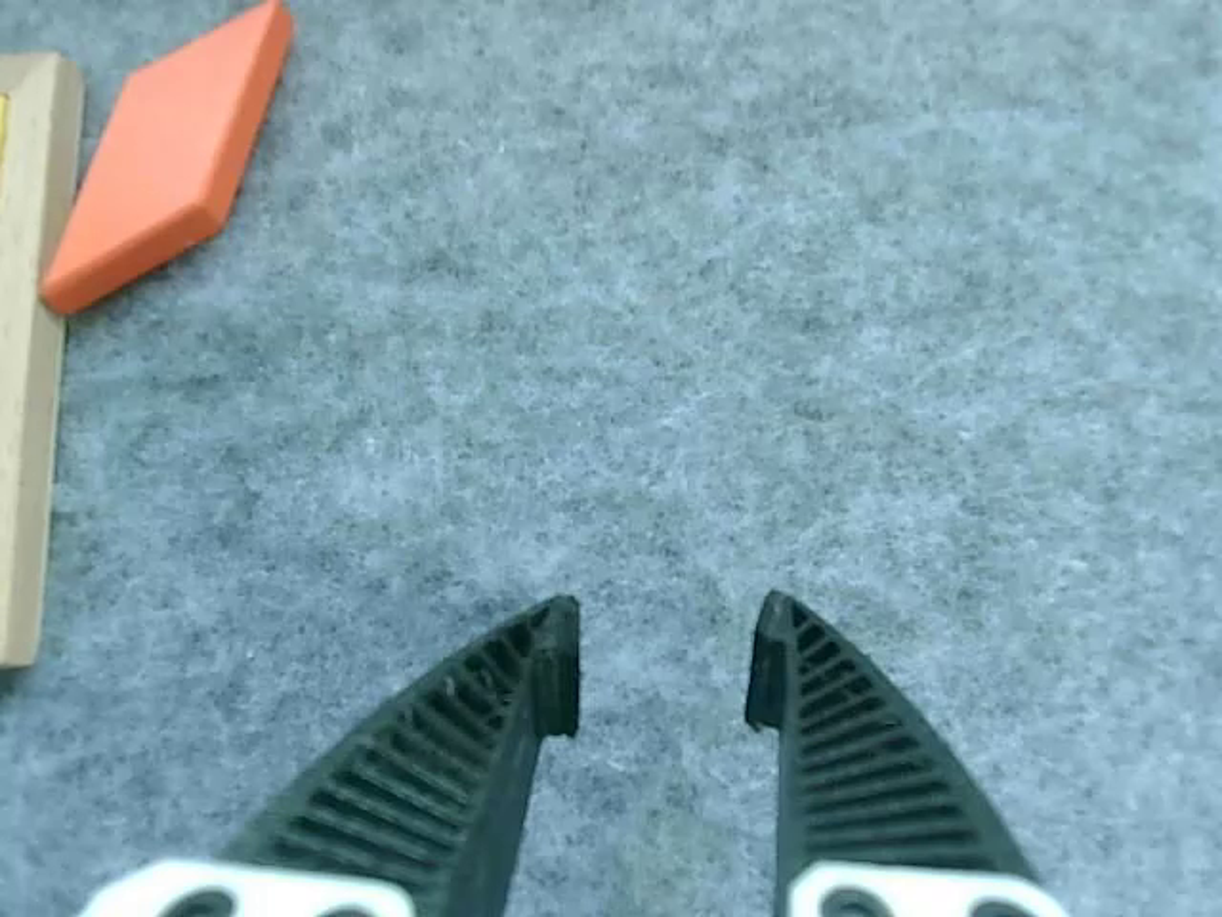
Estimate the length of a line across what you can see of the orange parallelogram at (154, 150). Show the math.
True span ≈ 2.7 cm
Opposite edges: (106, 131), (241, 186)
Span in pixels = √((241 − 106)² + (186 − 131)²) = 146 px
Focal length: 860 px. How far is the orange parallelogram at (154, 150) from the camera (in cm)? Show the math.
Depth = focal length × true span ÷ span in pixels = 860 × 2.7 ÷ 146 = 15.9 cm
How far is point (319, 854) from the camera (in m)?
0.084
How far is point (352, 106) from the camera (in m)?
0.177
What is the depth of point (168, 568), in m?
0.153
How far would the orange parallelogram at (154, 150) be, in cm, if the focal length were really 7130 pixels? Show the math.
Depth = focal length × true span ÷ span in pixels = 7130 × 2.7 ÷ 146 = 131.9 cm
